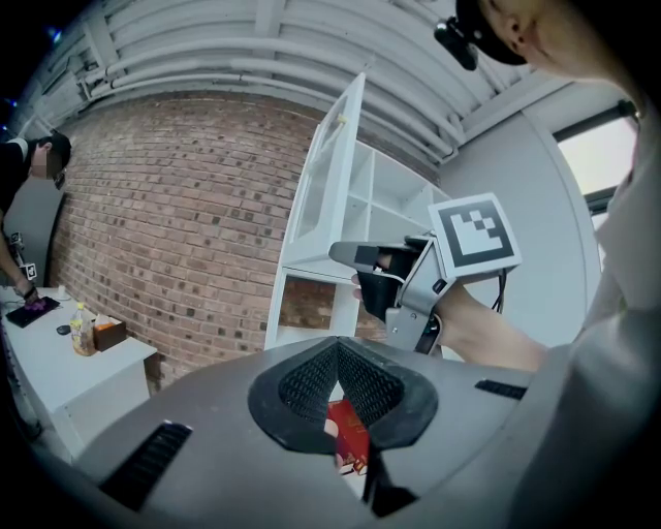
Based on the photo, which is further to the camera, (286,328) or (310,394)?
(286,328)

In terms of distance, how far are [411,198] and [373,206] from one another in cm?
47.3

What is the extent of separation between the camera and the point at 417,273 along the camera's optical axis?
108mm

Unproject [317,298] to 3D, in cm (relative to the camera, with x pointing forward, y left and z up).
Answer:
(79.2, 8.0, -18.6)

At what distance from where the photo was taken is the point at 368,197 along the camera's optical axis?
61.2 cm

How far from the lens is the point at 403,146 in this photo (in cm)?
121.2

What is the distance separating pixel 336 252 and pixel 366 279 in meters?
0.049

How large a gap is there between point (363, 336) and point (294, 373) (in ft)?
2.970

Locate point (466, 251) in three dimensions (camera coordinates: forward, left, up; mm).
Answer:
(91, -95, 8)

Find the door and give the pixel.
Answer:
(332, 176)

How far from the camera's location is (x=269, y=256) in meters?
0.736

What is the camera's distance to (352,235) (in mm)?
669

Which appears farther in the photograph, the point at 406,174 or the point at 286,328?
the point at 406,174

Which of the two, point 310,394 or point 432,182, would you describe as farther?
point 432,182

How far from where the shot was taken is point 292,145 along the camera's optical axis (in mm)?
840

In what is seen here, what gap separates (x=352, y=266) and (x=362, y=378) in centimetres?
10.8

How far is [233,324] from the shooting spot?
0.644 m

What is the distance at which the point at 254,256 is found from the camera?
28.08 inches
